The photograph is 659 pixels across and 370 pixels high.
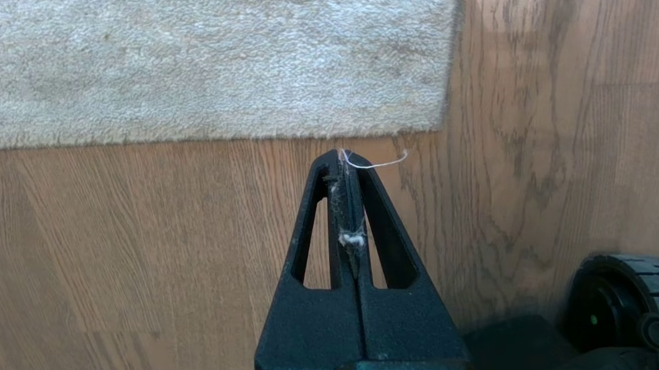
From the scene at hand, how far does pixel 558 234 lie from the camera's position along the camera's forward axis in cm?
49.8

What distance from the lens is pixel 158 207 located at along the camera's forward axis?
48.1cm

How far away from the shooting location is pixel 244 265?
1.693ft

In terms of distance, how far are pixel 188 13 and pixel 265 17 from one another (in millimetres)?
74

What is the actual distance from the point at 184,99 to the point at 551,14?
0.369 meters

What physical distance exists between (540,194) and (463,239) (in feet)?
0.328

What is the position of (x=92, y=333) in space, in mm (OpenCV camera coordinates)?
(-342, 214, 564)

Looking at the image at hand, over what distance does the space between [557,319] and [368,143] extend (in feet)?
1.164

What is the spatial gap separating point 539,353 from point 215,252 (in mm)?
400

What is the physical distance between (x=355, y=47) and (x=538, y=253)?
1.099ft

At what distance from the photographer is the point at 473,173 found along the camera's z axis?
465 millimetres

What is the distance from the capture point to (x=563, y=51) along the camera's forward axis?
412 mm

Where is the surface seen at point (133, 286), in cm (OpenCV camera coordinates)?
(-26.3, 13.6, 53.0)

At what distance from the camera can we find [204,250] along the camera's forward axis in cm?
50.7

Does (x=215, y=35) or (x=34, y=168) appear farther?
(x=34, y=168)

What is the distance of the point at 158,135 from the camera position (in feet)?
1.419

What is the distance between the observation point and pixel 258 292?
53.3cm

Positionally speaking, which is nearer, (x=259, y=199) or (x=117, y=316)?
(x=259, y=199)

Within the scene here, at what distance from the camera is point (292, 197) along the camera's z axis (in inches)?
18.79

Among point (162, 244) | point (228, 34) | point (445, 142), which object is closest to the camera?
point (228, 34)

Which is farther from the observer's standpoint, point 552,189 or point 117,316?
point 117,316

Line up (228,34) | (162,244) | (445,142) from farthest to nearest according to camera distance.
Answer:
(162,244) → (445,142) → (228,34)

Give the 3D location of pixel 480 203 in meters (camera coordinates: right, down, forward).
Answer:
(0.174, 0.022, 0.481)
